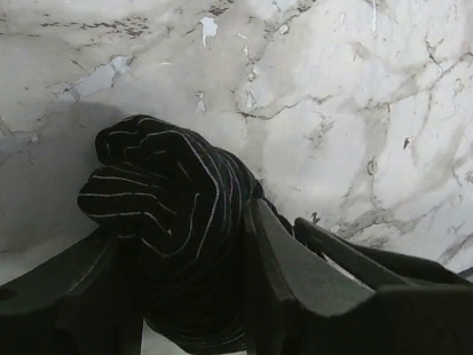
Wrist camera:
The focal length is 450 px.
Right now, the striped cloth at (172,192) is 0.018 meters from the gripper tips.
